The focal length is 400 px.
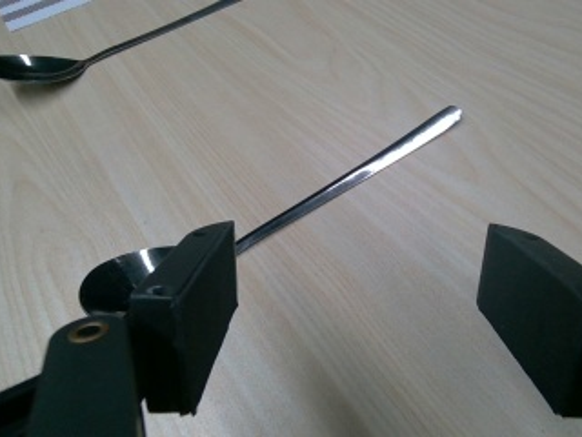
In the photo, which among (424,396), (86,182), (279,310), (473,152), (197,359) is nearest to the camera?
(197,359)

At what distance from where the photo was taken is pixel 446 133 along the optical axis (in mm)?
188

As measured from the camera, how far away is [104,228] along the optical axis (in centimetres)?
18.4

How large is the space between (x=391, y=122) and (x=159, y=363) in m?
0.164

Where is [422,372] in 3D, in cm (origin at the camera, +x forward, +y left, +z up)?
(13.2, -4.5, -5.3)

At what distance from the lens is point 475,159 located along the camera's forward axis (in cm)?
17.7

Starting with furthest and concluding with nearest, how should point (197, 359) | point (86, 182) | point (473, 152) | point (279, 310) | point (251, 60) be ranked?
point (251, 60) > point (86, 182) > point (473, 152) > point (279, 310) > point (197, 359)

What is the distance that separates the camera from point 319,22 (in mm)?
250

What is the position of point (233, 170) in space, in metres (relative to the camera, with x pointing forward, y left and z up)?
(0.192, 0.027, 0.023)

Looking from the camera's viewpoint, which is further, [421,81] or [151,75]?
[151,75]

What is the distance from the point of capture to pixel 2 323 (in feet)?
0.540

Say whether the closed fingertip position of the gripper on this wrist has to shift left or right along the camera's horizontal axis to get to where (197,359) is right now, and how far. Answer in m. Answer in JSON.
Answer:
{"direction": "left", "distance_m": 0.034}

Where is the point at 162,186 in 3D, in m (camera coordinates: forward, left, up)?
(0.193, 0.060, 0.015)

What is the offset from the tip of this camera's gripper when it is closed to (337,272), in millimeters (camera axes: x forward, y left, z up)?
(46, -2, -15)

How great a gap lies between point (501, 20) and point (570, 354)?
0.759ft

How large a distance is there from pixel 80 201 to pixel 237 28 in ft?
0.477

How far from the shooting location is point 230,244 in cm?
9.4

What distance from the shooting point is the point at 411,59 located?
8.69 inches

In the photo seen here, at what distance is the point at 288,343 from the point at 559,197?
0.129m

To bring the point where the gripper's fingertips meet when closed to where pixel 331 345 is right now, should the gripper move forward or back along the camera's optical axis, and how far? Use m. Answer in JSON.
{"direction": "forward", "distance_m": 0.030}

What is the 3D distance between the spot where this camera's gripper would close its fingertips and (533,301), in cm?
4.9

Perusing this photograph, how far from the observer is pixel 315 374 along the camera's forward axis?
13.7 centimetres

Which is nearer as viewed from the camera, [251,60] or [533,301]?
[533,301]

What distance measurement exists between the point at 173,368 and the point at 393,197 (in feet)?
0.418

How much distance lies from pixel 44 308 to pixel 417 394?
148 millimetres

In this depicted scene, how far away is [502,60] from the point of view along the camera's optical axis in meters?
0.211

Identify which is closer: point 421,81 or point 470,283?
point 470,283
